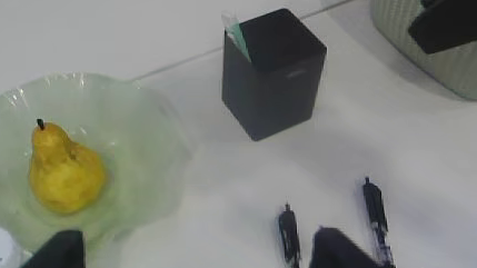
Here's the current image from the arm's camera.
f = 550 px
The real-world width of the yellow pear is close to 7.1 cm.
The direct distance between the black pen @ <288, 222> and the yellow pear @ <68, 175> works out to 20.6 cm.
